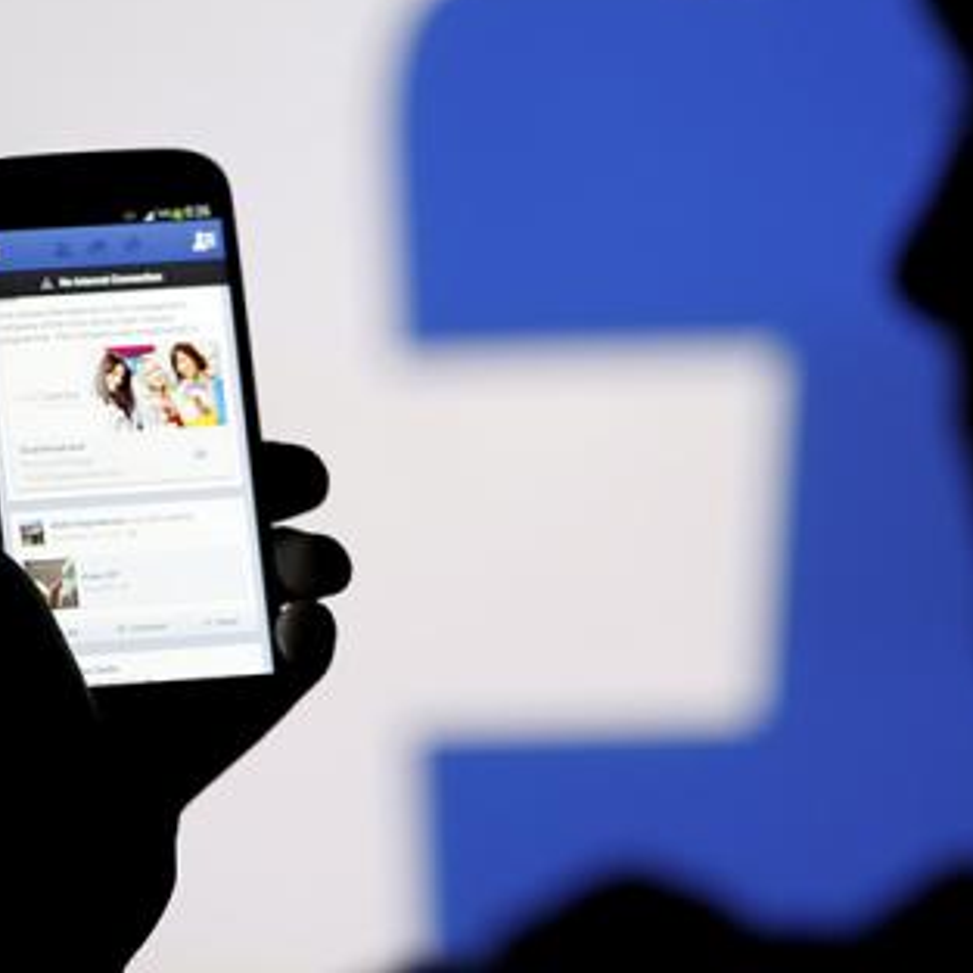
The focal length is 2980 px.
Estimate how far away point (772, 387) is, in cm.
89.7
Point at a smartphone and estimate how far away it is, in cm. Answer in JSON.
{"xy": [122, 405], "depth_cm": 72.6}
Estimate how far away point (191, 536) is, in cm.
72.4
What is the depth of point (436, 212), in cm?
89.4
